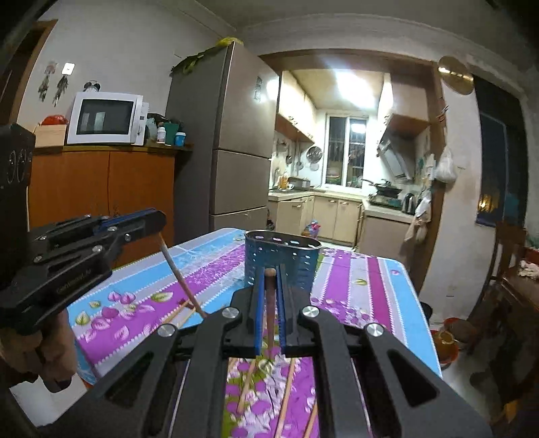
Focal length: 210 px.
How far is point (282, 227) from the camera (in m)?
2.069
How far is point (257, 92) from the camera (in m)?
1.141
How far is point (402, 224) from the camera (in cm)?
147.6
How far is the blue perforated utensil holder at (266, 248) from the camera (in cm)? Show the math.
Real size: about 14.2 cm
Edge pixels: (245, 257), (316, 262)
Apparent size = sqrt((316 - 245)^2 + (262 - 257)^2) = 71 px
Depth = focal length * real size / apparent size = 210 * 14.2 / 71 = 42.0 cm
